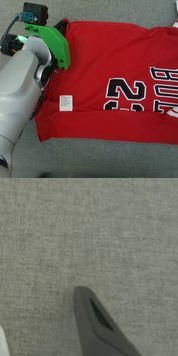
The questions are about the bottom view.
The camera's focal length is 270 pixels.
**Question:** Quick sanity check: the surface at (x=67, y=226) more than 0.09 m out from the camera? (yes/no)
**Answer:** yes

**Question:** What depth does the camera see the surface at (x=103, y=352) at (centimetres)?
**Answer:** 8.2 cm

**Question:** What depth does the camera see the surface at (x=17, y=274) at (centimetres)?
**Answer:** 10.2 cm

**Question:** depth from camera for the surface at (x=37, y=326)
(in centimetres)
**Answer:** 9.9 cm

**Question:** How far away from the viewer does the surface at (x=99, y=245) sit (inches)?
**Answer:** 4.7 in

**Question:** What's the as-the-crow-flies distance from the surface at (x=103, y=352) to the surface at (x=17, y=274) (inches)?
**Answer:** 1.7 in

